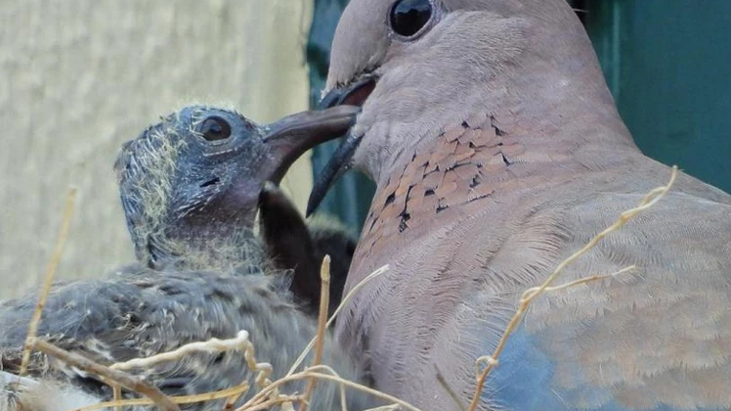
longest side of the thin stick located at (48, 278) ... 52 mm.
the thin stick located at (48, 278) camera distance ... 506 mm.
